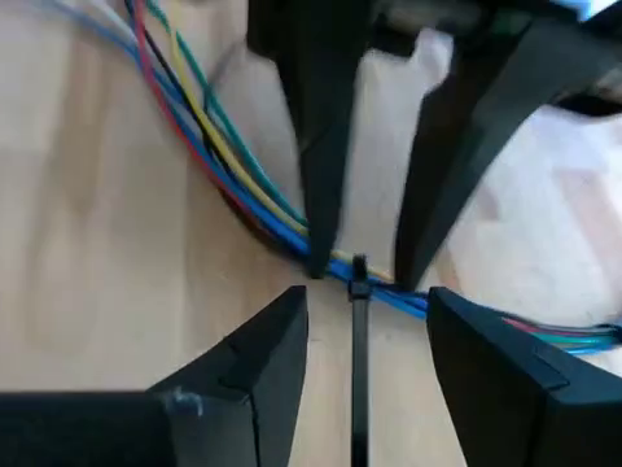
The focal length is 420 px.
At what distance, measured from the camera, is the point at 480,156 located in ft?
0.366

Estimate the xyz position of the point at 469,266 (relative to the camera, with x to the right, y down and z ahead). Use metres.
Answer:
(0.064, 0.013, 0.165)

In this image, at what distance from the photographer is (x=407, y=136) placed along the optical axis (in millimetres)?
193

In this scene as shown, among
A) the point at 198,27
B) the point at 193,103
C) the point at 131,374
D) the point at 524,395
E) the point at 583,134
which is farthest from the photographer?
the point at 583,134

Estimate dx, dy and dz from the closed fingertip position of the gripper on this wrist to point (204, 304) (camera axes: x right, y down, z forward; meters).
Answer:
(-0.049, 0.003, 0.021)

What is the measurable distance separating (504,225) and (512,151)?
5.1 centimetres

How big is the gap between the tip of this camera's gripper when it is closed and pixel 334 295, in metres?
0.035

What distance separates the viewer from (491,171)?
197 millimetres

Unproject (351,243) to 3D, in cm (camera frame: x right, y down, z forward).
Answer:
(1.5, 0.4, 15.5)

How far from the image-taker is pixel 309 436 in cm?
11.8

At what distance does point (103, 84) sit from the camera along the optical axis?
0.533ft

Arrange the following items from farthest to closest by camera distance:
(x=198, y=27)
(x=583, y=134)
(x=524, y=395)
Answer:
1. (x=583, y=134)
2. (x=198, y=27)
3. (x=524, y=395)

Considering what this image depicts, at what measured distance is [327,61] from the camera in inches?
4.12

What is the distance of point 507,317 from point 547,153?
0.109 meters

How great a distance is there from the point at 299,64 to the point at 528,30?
56 mm

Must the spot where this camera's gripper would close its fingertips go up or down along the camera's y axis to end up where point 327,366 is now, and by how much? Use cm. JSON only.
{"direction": "down", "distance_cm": 2.2}

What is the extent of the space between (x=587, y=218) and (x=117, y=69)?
0.222 meters

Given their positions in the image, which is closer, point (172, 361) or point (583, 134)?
point (172, 361)

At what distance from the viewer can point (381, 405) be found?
0.128m

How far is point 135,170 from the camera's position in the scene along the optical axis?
147 millimetres

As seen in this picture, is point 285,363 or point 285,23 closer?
point 285,363

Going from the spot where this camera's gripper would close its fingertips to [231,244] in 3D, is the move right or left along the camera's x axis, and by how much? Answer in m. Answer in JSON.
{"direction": "left", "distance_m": 0.043}

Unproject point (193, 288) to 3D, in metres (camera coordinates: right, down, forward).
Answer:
(-0.036, 0.017, 0.131)

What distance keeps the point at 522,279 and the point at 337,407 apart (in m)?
0.097

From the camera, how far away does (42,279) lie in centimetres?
12.1

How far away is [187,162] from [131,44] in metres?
0.064
